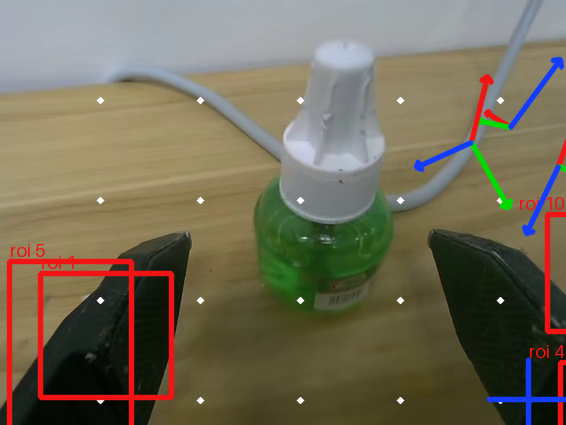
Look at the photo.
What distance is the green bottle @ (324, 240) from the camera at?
8.8 cm.
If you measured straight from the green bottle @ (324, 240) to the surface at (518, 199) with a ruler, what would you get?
10.2 cm.
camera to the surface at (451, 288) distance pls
8.9 cm.
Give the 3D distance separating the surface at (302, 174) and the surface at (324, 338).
5.1 cm.
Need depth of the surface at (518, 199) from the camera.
14.1 cm.
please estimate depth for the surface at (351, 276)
9.3 cm.
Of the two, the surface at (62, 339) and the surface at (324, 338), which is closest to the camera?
The surface at (62, 339).
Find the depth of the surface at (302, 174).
7.8 cm.
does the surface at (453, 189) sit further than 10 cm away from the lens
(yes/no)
Yes.
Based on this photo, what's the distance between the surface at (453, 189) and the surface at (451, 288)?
6.8 cm.
